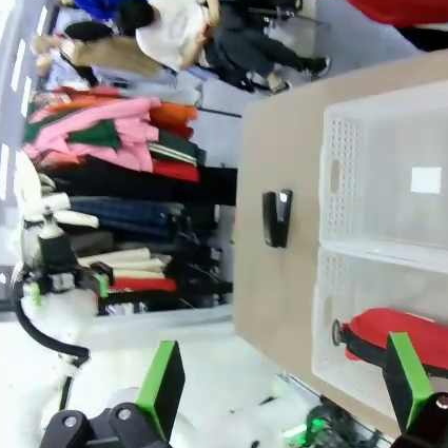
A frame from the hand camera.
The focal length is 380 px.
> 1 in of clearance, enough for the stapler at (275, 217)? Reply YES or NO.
NO
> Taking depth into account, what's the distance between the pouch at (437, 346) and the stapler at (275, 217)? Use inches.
17.1 in
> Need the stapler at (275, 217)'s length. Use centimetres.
12.0 cm
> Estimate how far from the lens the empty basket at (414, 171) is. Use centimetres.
51.6 cm
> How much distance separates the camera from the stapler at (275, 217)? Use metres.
0.763 m
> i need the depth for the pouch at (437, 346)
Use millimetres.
410 mm
